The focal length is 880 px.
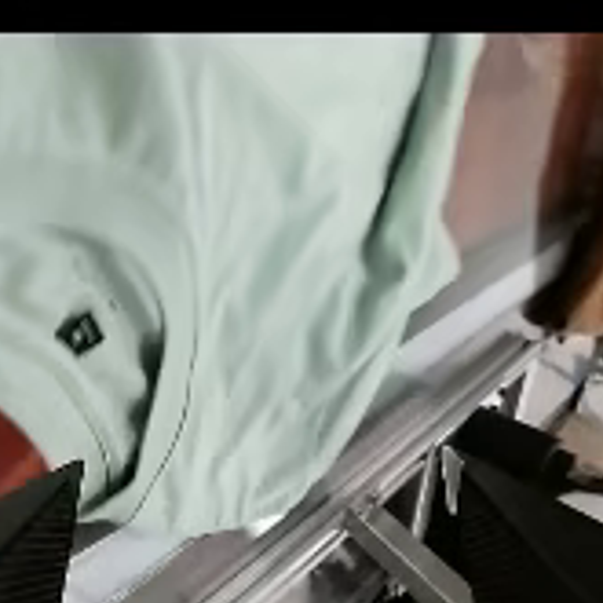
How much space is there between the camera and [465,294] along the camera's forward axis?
688 mm

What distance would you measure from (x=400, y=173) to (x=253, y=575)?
24.9 cm

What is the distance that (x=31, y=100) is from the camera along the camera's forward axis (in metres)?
0.272

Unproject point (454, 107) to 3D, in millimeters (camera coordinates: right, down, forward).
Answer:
(89, -112, 520)

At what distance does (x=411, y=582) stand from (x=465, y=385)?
0.841ft

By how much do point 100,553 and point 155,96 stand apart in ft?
0.639

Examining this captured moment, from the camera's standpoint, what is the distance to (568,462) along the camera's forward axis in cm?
68.1

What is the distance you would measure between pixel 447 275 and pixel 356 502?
0.166 metres

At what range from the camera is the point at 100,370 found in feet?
1.147

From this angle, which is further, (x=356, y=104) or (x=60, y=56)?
(x=356, y=104)

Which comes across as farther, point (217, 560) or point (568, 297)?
point (568, 297)

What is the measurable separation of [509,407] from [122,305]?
1.902 feet

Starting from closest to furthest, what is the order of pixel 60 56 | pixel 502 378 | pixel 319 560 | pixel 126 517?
pixel 60 56, pixel 126 517, pixel 319 560, pixel 502 378

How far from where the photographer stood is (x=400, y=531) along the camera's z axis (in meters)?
0.554

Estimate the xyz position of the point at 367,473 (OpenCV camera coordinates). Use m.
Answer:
(0.046, 0.119, 0.605)

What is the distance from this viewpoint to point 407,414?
66.0 cm

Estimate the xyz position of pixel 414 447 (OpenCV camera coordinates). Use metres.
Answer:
(0.084, 0.108, 0.649)

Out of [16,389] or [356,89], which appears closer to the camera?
[16,389]

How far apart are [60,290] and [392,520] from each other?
0.323m

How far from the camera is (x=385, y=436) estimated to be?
0.633 m

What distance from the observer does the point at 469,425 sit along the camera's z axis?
0.709 metres

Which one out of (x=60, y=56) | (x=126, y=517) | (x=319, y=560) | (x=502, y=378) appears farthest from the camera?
(x=502, y=378)

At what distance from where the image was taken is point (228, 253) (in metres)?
0.412
